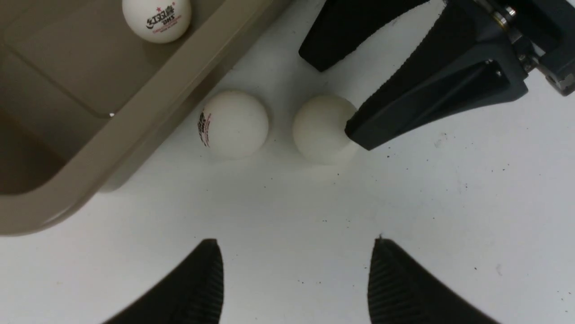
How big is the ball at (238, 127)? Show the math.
Physical span ~ 3.9 cm
Edges: (203, 111), (265, 140)
Span in pixels = sqrt((265 - 203)**2 + (140 - 111)**2) = 68 px
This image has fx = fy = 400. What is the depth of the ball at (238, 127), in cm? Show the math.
Depth = focal length * physical span / span in pixels = 400 * 3.9 / 68 = 22.9 cm
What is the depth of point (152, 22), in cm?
23.6
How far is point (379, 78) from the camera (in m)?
0.273
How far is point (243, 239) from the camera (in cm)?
23.6
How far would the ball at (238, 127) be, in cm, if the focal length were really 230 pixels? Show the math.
Depth = focal length * physical span / span in pixels = 230 * 3.9 / 68 = 13.2 cm
